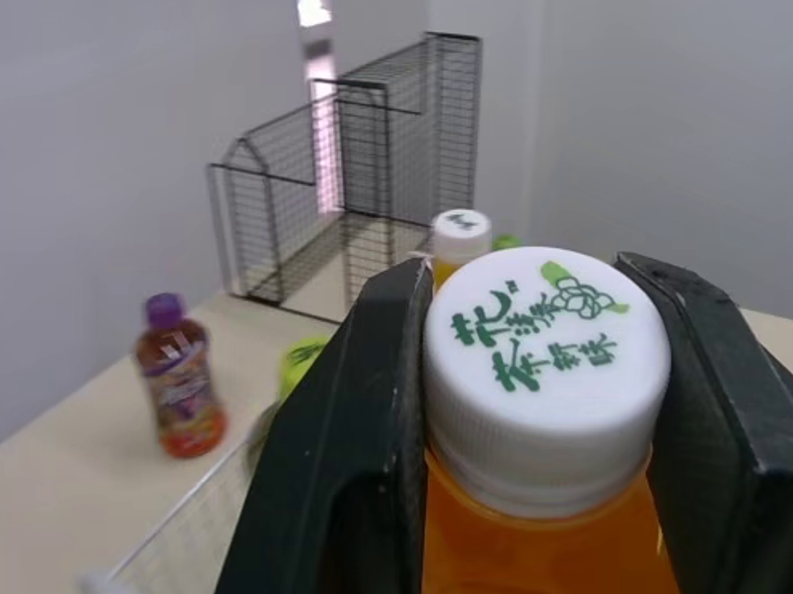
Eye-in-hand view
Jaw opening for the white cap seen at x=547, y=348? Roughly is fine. 3 cm
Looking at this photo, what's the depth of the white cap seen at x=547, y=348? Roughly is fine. 8 cm
